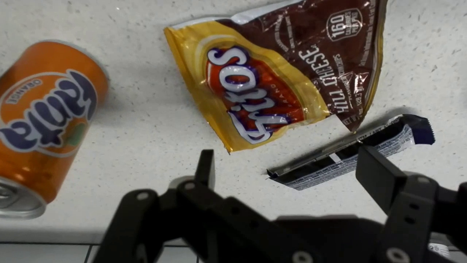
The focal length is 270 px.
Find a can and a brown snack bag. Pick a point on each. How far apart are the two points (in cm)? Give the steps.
Can: at (54, 83), depth ≈ 15.9 cm
Brown snack bag: at (279, 62), depth ≈ 17.2 cm
Difference across the image ≈ 13.8 cm
Depth difference = 17.2 - 15.9 = 1.3 cm
Total distance = √(difference across the image² + depth difference²) = √(13.8² + 1.3²) = 13.9 cm
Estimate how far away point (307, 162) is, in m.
0.271
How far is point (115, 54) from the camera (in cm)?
19.1
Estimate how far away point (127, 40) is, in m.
0.182
